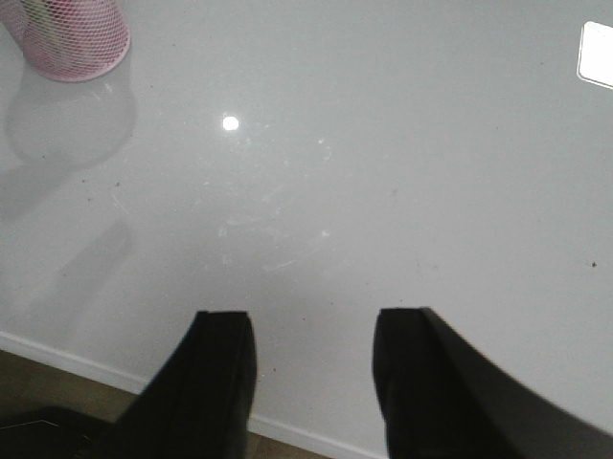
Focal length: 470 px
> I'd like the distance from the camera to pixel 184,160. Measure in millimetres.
approx. 347 mm
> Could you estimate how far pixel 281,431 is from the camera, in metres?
approx. 0.283 m
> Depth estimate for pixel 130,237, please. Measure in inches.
approx. 12.7 in
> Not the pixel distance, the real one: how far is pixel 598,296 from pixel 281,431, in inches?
approx. 9.3 in
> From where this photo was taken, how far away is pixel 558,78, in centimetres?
approx. 40.2 cm
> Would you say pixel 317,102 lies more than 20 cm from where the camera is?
yes
